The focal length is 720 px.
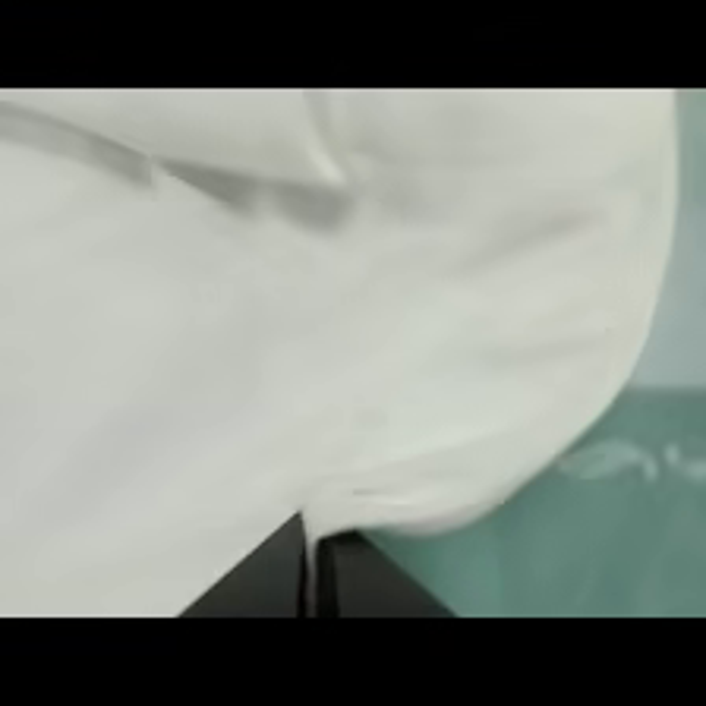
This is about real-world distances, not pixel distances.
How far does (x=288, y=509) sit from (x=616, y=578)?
0.107 meters

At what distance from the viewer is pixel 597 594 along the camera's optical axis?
229mm

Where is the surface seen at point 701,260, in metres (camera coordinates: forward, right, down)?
(0.192, 0.104, -0.035)

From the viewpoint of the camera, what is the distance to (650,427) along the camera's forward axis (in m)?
0.210

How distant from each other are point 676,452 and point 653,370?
25 mm

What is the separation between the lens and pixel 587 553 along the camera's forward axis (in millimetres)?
227

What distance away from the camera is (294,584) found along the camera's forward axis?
0.490ft

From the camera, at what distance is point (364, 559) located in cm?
16.0

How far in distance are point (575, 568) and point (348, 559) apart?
104mm

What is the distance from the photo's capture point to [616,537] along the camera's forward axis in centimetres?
22.3

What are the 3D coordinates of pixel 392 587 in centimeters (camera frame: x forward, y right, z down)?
(14.4, 1.7, 3.9)

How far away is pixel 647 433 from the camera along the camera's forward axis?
21.1 centimetres

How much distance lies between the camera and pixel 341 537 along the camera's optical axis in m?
0.175

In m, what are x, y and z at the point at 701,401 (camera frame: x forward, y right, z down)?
(0.203, 0.111, 0.003)

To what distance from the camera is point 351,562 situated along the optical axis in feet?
0.520

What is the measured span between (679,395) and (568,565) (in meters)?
0.064
